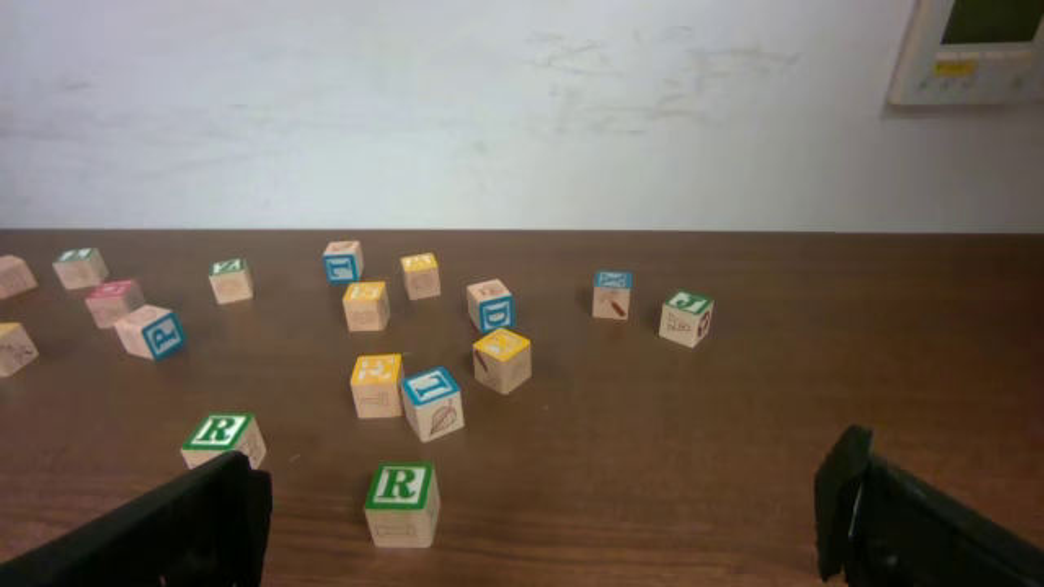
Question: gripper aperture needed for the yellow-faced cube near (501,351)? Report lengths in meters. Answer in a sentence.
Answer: Width-wise, the yellow-faced cube near (501,351) comes in at 0.039 meters.

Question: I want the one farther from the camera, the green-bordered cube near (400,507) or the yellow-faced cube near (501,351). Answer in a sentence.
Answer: Comparing the yellow-faced cube near (501,351) and the green-bordered cube near (400,507), the more distant object is the yellow-faced cube.

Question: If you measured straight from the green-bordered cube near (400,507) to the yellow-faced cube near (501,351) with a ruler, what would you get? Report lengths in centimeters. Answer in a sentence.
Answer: Going straight from the green-bordered cube near (400,507) to the yellow-faced cube near (501,351) covers 13.6 centimeters.

